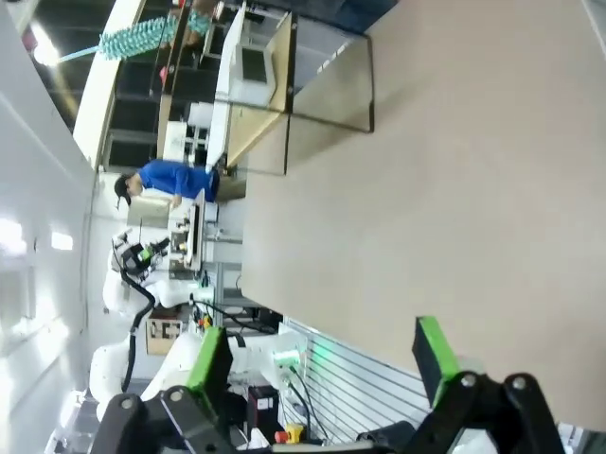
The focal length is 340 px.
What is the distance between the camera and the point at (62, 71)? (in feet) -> 12.2ft
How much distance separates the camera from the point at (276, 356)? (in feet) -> 3.3ft
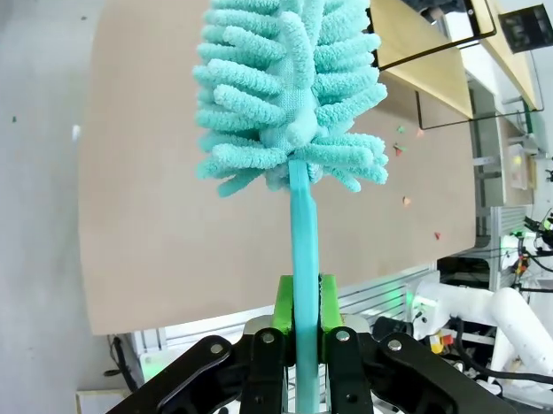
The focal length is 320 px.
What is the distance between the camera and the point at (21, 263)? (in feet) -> 3.1ft
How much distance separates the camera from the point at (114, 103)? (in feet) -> 1.3ft
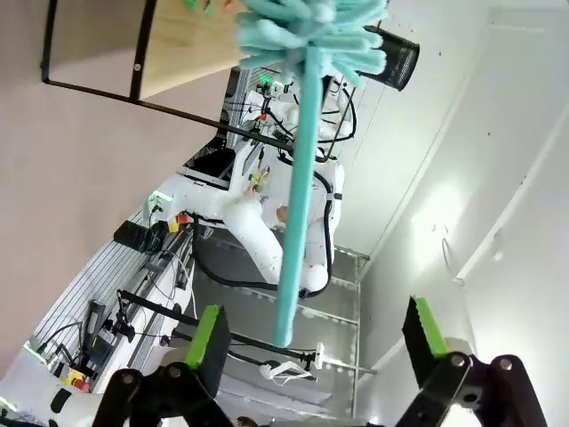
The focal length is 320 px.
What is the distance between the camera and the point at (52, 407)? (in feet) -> 1.3ft
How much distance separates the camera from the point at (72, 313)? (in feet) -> 2.5ft
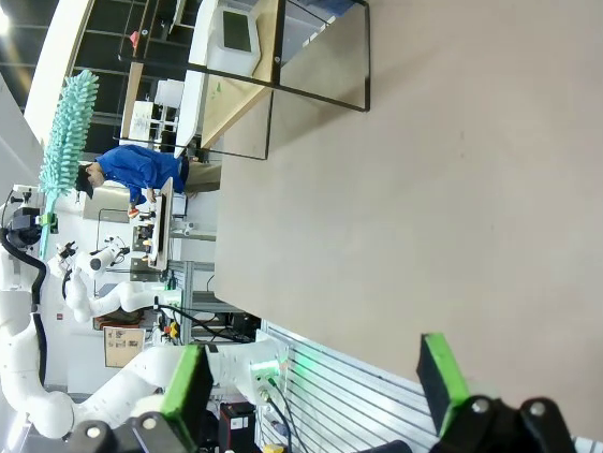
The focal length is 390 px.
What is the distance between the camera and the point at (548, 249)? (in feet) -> 1.0ft
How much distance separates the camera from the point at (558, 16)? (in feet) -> 0.9ft
